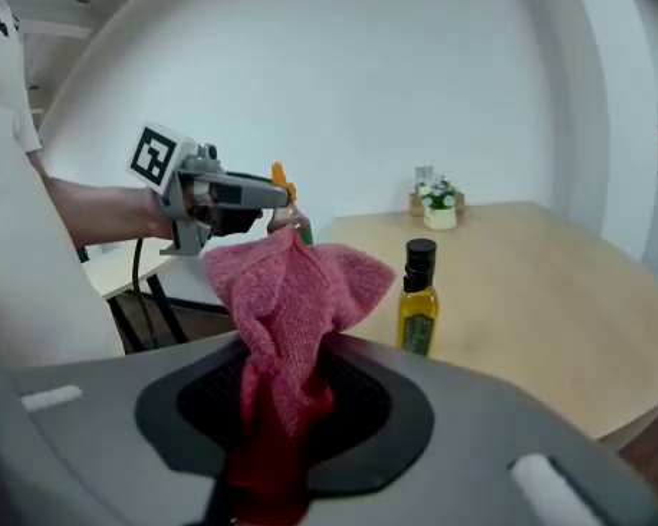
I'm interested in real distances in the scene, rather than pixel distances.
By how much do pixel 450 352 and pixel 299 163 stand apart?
37.60 inches

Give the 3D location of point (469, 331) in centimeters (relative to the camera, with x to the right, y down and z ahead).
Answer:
(24.3, 12.3, 35.7)

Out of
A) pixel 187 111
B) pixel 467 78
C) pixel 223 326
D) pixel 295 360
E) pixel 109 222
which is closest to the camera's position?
pixel 295 360

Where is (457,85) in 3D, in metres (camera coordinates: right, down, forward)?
(0.586, -0.711, 0.692)

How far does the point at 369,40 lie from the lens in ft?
2.131

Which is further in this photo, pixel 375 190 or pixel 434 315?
pixel 375 190

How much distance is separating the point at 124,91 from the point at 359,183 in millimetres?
1829

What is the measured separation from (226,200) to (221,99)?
1110 mm

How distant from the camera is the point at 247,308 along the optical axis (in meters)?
0.085

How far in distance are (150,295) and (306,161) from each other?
82.97 inches

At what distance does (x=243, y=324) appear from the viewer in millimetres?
83

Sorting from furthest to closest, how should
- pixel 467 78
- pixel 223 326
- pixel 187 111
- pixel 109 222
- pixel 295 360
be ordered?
pixel 223 326 → pixel 187 111 → pixel 467 78 → pixel 109 222 → pixel 295 360

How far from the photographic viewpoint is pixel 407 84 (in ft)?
2.393

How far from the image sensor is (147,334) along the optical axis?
142.0 centimetres

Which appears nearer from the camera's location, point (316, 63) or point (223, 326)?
point (316, 63)

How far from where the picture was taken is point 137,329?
144.3cm

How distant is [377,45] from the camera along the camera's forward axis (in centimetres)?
65.7

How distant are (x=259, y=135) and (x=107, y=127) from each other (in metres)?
1.525

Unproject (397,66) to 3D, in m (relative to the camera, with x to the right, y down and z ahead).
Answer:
(0.331, -0.805, 0.697)

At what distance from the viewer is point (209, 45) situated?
689 millimetres

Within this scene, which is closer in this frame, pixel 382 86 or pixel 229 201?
pixel 229 201

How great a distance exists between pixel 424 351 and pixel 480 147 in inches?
38.04

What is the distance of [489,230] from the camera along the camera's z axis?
0.672 meters
